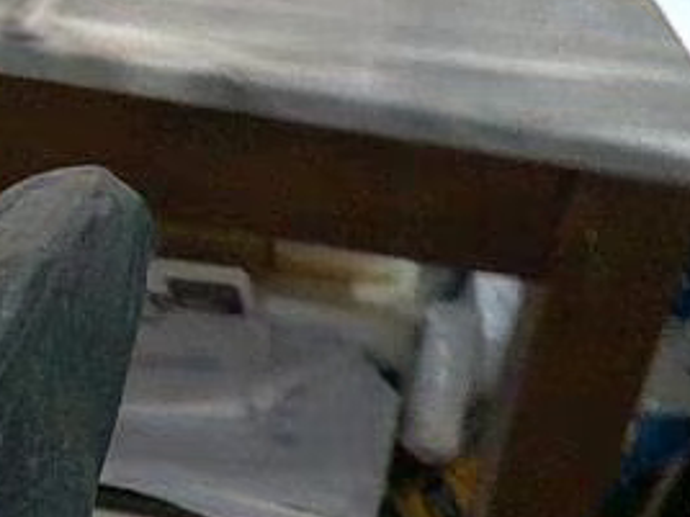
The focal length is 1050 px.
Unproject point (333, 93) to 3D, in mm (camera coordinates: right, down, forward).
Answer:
(-5, -69, 424)

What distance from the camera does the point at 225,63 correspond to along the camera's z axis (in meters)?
0.435

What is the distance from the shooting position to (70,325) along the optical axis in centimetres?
7.9

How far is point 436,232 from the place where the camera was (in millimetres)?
472

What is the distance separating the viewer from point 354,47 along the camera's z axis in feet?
1.548

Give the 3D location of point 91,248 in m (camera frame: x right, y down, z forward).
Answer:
(-0.021, -0.001, 0.085)

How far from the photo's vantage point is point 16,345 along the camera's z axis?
70 millimetres

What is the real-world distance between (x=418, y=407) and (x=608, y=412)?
0.473m

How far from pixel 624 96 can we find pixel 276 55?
0.160m

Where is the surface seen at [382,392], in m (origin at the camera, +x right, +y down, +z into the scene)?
(0.035, 0.124, 0.996)

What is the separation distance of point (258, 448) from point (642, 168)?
56.7 centimetres

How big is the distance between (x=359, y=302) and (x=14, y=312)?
39.23 inches

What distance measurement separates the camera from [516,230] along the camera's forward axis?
466mm

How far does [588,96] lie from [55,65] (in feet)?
0.765

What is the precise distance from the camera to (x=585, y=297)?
486 mm

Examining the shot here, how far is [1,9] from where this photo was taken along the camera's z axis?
45.3 centimetres

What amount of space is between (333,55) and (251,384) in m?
0.548

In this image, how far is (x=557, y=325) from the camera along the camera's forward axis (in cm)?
50.1
